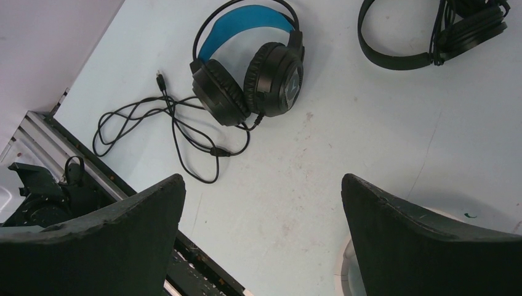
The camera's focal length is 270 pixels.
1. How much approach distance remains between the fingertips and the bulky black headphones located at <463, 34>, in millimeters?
214 millimeters
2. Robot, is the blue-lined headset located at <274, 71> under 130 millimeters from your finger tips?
no
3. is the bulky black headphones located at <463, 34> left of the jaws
no
